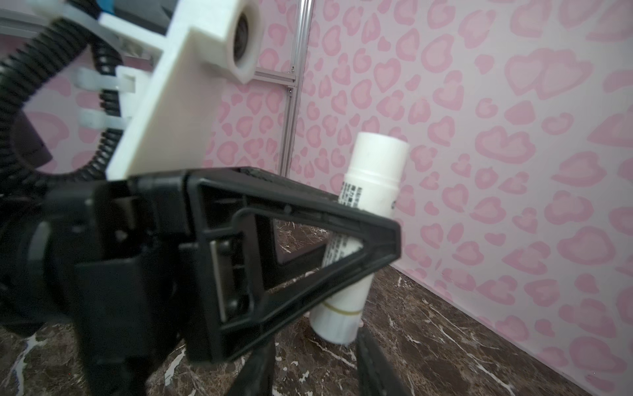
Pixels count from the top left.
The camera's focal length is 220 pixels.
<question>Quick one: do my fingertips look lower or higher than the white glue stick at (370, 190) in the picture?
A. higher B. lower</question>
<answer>B.</answer>
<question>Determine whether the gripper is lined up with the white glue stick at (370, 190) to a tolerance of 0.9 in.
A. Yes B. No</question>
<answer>B.</answer>
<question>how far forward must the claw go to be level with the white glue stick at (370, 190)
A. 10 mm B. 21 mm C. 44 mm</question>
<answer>B.</answer>
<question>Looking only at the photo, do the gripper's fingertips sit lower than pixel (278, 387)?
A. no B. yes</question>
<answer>A.</answer>
